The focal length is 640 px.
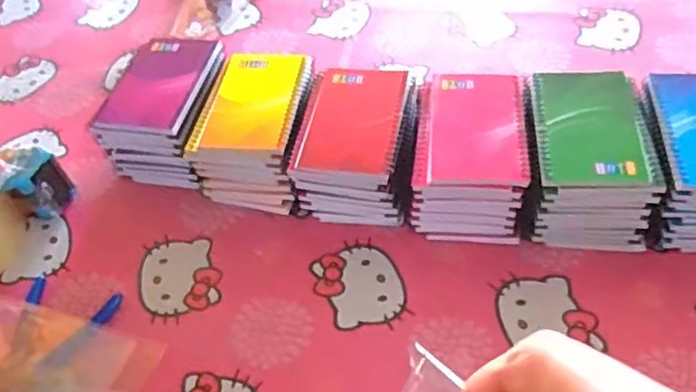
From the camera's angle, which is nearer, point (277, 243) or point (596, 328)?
point (596, 328)

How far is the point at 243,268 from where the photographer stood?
574 mm

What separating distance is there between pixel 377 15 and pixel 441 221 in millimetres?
346

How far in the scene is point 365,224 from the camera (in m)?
0.59

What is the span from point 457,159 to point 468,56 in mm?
232

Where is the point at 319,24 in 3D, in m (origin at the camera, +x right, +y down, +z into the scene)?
(-0.036, -0.213, 0.796)

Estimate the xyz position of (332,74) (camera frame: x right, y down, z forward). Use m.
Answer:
(-0.015, -0.117, 0.614)

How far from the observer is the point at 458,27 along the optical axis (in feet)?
2.53

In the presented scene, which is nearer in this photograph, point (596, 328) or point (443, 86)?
point (596, 328)

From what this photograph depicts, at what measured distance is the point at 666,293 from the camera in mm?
522

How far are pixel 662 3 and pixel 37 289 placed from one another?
2.447 ft

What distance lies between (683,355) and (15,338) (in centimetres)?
54.3

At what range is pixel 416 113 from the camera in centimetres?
59.2

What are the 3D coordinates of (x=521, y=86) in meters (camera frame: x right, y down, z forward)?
(0.158, -0.099, 0.582)

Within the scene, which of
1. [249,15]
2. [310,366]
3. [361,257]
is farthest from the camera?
[249,15]

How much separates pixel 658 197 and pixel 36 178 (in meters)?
0.55

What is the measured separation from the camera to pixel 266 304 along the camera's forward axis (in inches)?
21.61

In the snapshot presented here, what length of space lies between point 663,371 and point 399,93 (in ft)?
1.03

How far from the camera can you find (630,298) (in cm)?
52.2

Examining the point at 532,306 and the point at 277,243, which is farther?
the point at 277,243

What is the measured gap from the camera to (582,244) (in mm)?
556

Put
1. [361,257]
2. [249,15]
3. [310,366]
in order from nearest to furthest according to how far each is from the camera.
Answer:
[310,366] → [361,257] → [249,15]

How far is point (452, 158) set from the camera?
0.55 metres
